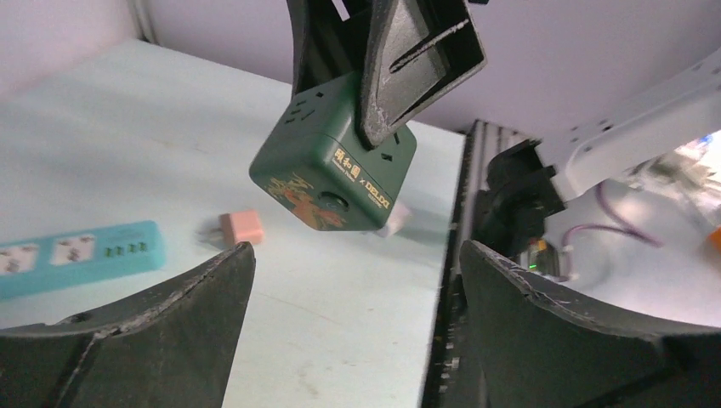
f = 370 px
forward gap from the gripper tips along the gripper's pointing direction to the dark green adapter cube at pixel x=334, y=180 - 2.4 cm
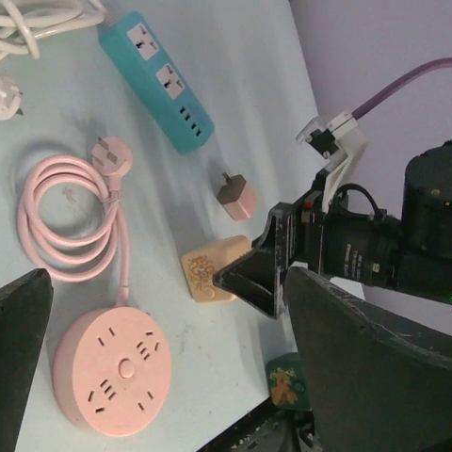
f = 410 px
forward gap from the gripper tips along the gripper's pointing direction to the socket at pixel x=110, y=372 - 3.2 cm
